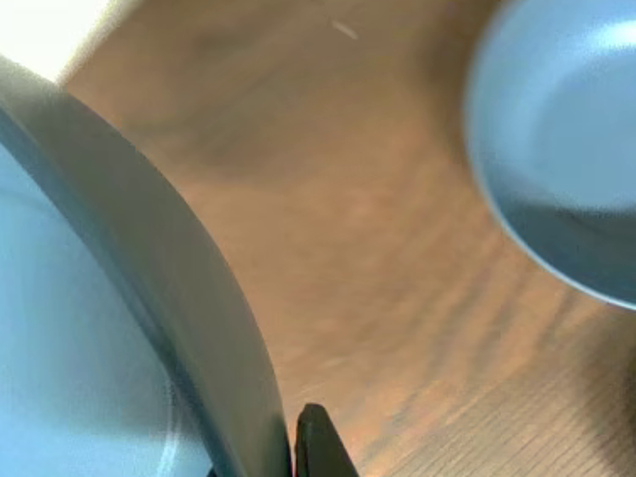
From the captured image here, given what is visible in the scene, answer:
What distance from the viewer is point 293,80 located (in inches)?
13.52

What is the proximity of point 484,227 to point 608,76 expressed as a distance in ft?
0.33

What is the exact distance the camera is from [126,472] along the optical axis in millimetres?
124

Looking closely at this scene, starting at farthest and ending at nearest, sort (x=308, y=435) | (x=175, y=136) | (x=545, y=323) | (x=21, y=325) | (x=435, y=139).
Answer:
(x=175, y=136), (x=435, y=139), (x=545, y=323), (x=21, y=325), (x=308, y=435)

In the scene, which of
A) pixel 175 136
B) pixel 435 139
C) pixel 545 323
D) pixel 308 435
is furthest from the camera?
pixel 175 136

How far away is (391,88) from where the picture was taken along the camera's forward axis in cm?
32.7

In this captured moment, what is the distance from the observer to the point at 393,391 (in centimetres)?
30.9

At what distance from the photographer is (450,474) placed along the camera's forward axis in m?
0.30

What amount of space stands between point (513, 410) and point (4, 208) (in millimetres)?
264

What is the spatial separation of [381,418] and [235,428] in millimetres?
264

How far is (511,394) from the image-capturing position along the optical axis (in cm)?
29.4

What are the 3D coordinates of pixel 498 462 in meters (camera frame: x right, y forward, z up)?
(0.094, 0.292, -0.118)

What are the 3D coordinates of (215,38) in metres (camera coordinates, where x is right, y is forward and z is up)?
(-0.068, 0.360, 0.132)

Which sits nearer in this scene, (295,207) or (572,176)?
(572,176)

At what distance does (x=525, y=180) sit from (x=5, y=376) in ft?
0.85

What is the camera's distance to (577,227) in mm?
292

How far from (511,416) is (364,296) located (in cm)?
9.9

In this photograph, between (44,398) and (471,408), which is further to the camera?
(471,408)

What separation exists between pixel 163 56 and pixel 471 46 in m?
0.20

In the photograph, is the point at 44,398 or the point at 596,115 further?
the point at 596,115

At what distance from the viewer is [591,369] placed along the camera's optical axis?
286 mm

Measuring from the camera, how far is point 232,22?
35.8 cm

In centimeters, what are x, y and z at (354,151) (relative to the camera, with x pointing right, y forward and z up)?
(2.1, 32.9, 5.1)
